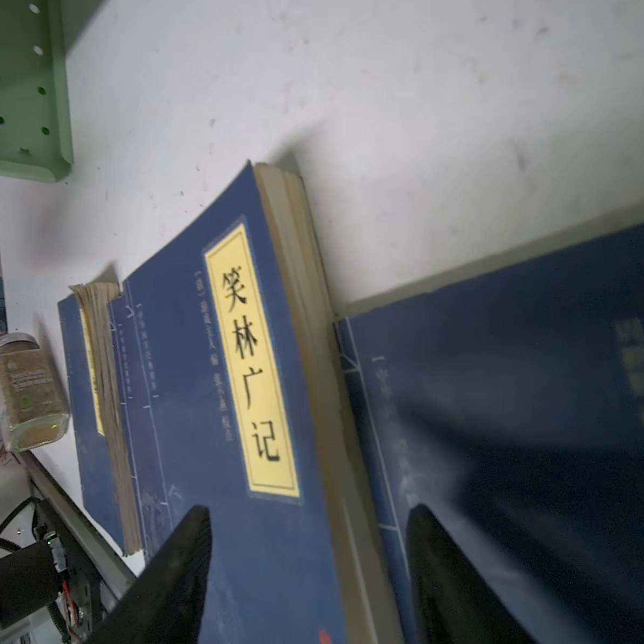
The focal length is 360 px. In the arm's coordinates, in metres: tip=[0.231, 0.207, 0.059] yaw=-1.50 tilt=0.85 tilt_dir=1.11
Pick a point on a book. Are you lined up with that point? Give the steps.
Book: at (541, 410)
Where the gripper would land, going straight down: (369, 479)
Offset right in the picture ≈ 0.045 m
Offset up in the picture ≈ 0.031 m
Picture right, in the arm's axes = (cos(yaw), sin(yaw)) = (cos(-1.50), sin(-1.50)) = (0.071, -0.997)
Picture up, in the arm's axes = (-sin(yaw), cos(yaw)) = (0.997, 0.071)
Move = offset right * picture right + offset up * picture up = 0.045 * (0.071, -0.997) + 0.031 * (0.997, 0.071) = (0.034, -0.043) m
Goal = tip + move = (0.231, 0.207) + (0.034, -0.043) = (0.265, 0.164) m
Length of the move = sqrt(0.034^2 + (-0.043)^2) = 0.055 m
Lined up (within 0.02 m)? 0.055 >= 0.02, so no
